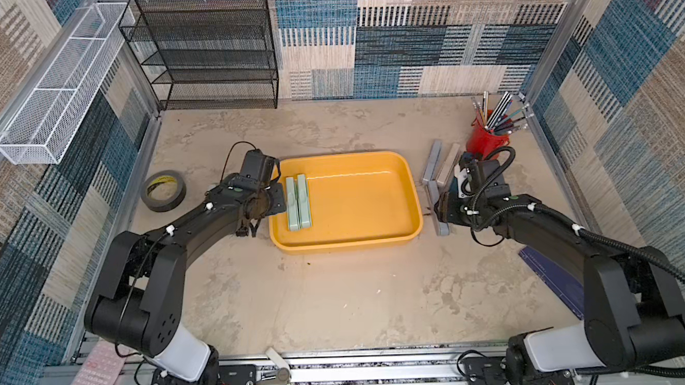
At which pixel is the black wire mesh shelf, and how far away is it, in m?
(194, 50), 1.110 m
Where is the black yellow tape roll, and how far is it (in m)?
(162, 192), 1.031 m
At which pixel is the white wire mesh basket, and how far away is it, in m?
(44, 127), 0.721 m
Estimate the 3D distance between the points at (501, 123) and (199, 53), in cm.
86.1
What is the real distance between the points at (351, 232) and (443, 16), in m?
0.624
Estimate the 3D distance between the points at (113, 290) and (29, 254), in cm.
42.4
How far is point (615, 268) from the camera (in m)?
0.456
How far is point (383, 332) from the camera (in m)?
0.810
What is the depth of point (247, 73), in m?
1.187
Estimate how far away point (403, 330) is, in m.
0.816
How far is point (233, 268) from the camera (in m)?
0.898
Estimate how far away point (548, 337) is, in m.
0.602
